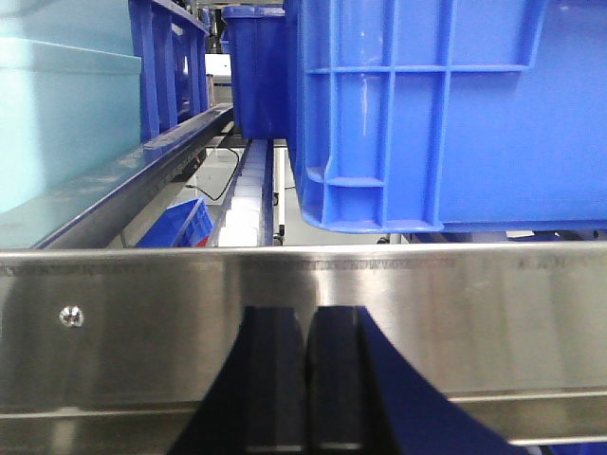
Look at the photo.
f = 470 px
depth reading for the surface at column 551, row 67 - 232 millimeters.
depth reading for the surface at column 360, row 79 - 230 millimeters.
depth reading for the surface at column 60, row 172 - 303 millimeters.
depth reading for the surface at column 376, row 272 - 194 millimeters.
depth reading for the surface at column 284, row 71 - 633 millimeters.
